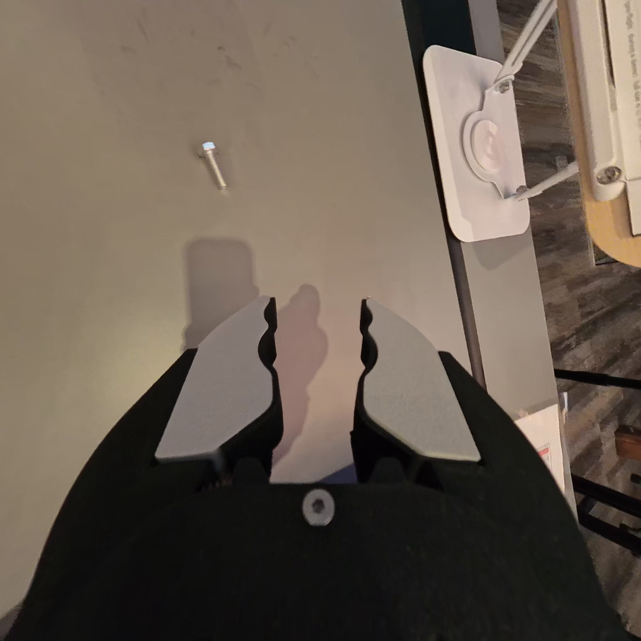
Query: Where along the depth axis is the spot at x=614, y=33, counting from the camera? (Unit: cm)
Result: 18.1 centimeters
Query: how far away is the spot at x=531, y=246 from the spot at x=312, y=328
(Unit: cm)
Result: 36.8 centimeters
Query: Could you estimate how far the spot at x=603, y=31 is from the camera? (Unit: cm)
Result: 18.5 centimeters
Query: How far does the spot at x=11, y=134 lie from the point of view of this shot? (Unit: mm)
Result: 163 millimeters
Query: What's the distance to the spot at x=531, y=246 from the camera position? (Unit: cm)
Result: 39.4 centimeters
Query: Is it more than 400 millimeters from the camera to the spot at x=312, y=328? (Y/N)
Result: N
